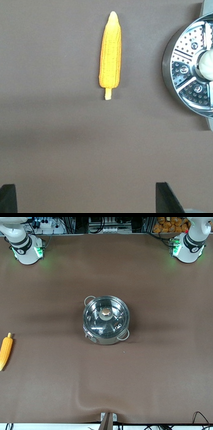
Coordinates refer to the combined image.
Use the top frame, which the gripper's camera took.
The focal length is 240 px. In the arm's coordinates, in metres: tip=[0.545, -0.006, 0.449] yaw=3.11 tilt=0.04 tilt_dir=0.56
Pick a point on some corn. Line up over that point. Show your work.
Corn: at (111, 57)
Spot straight below the gripper: (102, 99)
Error right in the image: about 0.021 m
Error up in the image: about 0.104 m
Image right, in the arm's axes = (cos(yaw), sin(yaw)) = (cos(3.11), sin(3.11)) = (-1.000, 0.032)
Image up, in the arm's axes = (-sin(yaw), cos(yaw)) = (-0.032, -1.000)
Move = error right * image right + error up * image up = 0.021 * (-1.000, 0.032) + 0.104 * (-0.032, -1.000) = (-0.024, -0.103) m
Goal = tip + move = (0.545, -0.006) + (-0.024, -0.103) = (0.521, -0.109) m
Length of the move = sqrt((-0.024)^2 + (-0.103)^2) = 0.106 m
Already lined up (within 0.02 m)? 0.106 >= 0.02, so no
